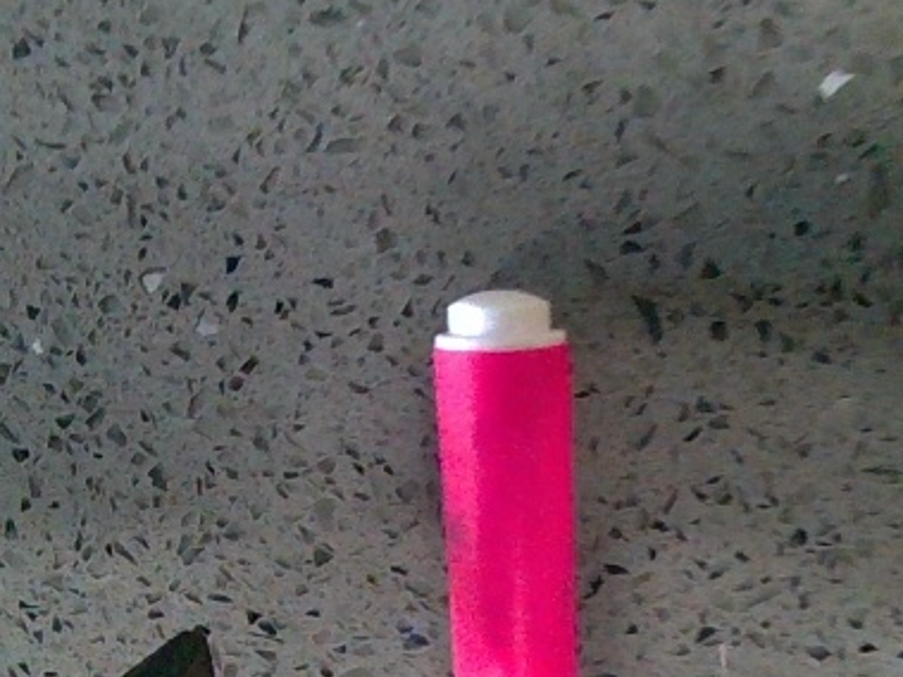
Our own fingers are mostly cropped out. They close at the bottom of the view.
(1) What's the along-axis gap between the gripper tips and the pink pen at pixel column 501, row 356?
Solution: 23 mm
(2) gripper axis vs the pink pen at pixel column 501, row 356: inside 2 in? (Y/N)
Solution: Y
